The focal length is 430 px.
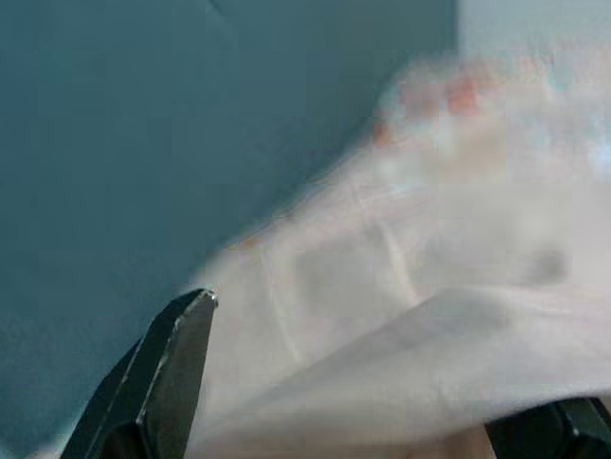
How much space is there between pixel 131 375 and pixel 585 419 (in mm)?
74

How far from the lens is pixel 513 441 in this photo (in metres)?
0.078

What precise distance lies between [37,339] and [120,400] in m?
0.191

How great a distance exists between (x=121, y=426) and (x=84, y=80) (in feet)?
0.644

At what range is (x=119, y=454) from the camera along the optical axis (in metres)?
0.066

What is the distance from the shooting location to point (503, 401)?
7.5 centimetres

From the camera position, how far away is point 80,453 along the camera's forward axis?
2.47 inches

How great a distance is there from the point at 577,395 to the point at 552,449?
11 mm

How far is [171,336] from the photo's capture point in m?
0.082

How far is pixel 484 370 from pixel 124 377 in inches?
2.42

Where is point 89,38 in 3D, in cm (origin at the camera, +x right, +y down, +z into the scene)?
(-10.6, -9.4, 20.9)

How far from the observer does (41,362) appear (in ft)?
0.753

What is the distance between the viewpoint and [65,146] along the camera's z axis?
0.679 ft

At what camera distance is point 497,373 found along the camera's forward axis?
0.071 meters

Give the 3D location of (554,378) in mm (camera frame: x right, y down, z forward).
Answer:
(45, 27, 76)

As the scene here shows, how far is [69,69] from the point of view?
8.07 inches

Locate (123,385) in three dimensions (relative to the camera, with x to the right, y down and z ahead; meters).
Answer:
(-0.031, 0.027, 0.072)
